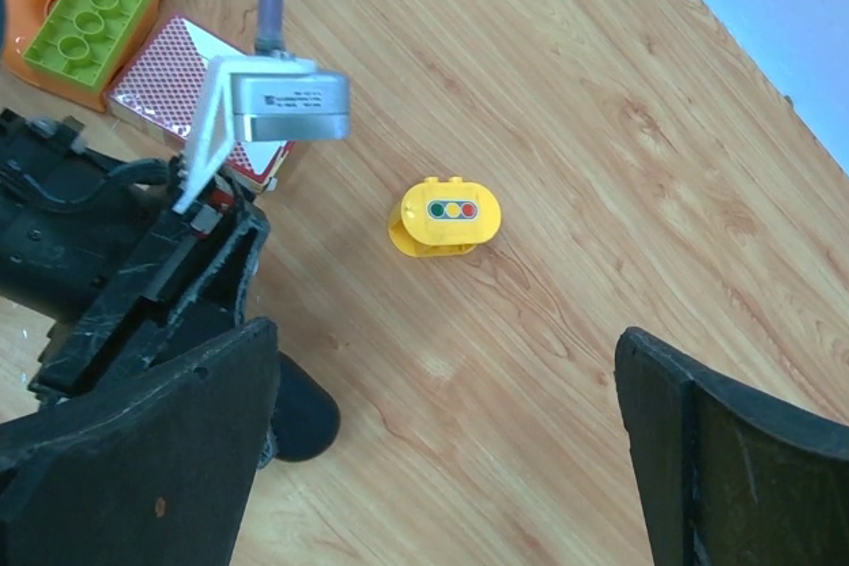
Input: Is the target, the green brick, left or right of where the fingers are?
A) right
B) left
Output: B) left
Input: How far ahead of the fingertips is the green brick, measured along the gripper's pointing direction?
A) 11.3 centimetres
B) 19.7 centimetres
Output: B) 19.7 centimetres
